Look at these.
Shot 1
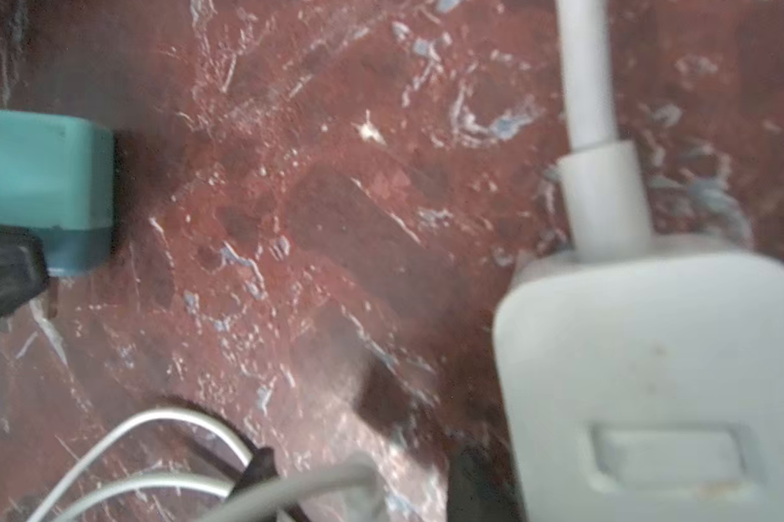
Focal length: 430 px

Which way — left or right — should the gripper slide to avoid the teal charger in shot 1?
right
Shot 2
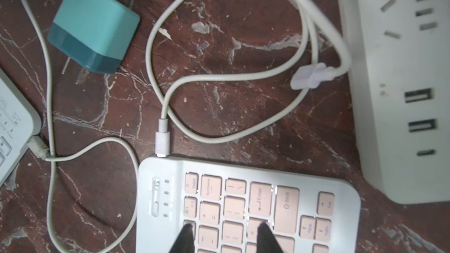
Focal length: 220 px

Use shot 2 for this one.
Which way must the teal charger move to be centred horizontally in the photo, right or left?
right
